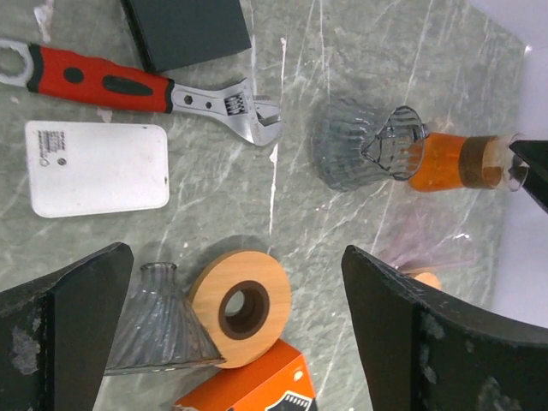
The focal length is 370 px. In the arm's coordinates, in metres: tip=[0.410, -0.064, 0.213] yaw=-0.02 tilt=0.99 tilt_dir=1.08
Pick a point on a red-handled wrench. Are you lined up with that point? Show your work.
Red-handled wrench: at (62, 74)
Spot straight below the gripper: (109, 217)
Gap right in the picture ~ -0.037 m
Gap up in the picture ~ 0.107 m
Picture right, in the arm's axes = (cos(yaw), sin(yaw)) = (cos(-0.02), sin(-0.02)) = (1.000, -0.020)
Picture up, in the arm's axes = (-sin(yaw), cos(yaw)) = (0.020, 1.000)
Move = gap right * picture right + gap up * picture up = -0.037 * (1.000, -0.020) + 0.107 * (0.020, 1.000) = (-0.035, 0.108) m
New position = tip + move = (0.410, -0.064) + (-0.035, 0.108) = (0.375, 0.044) m
Length of the move = sqrt((-0.035)**2 + 0.108**2) = 0.114 m
Lined up (within 0.02 m)? 0.114 >= 0.02, so no
